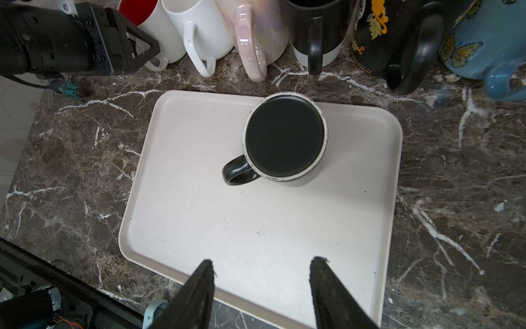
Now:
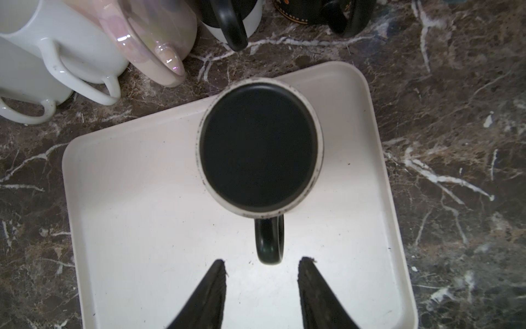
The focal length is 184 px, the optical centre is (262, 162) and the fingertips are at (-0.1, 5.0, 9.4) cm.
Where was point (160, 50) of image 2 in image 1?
[256, 53]
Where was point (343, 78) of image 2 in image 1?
[385, 124]
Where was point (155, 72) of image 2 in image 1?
[250, 68]
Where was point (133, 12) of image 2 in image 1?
[254, 26]
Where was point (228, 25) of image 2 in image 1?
[313, 55]
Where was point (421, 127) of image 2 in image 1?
[437, 187]
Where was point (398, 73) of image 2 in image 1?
[432, 138]
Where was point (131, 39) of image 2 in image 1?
[248, 42]
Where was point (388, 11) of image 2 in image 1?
[440, 88]
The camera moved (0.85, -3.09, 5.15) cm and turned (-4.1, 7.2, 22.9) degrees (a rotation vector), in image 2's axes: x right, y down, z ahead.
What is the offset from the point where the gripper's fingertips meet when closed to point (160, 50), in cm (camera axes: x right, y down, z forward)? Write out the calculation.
Same point in image 1: (256, 53)
Lens distortion: small, but non-square pixels can throw off triangulation
Estimated depth ≈ 19.5 cm
Right of the camera ≈ -10.9 cm
Down from the camera ≈ -11.2 cm
Offset = (right, down, depth) - fingertips = (-10.9, -11.2, 19.5) - (-0.1, 5.0, 9.4) = (-10.8, -16.2, 10.1) cm
Between the fingers? no
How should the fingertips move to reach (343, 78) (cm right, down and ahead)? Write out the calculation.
Same point in image 1: (385, 124)
Lens distortion: small
Corrected for the turn = (385, 124) rotated by (4.1, -7.2, -22.9) degrees = (332, 74)
Disparity in x = 332 - 343 = -11 px
Pixels from centre = 332 - 262 = 70 px
Depth = (focal length * move right - pixels from centre * move ahead) / disparity = (184 * 0.85 - 70 * 5.15) / (-11) = (156.4 - 360.5) / (-11) = -204.1 / (-11) = 18.6 cm
Right of the camera ≈ 8.2 cm
Down from the camera ≈ -8.0 cm
Offset = (right, down, depth) - fingertips = (8.2, -8.0, 18.6) - (-0.1, 5.0, 9.4) = (8.3, -13.0, 9.2) cm
Between the fingers? no
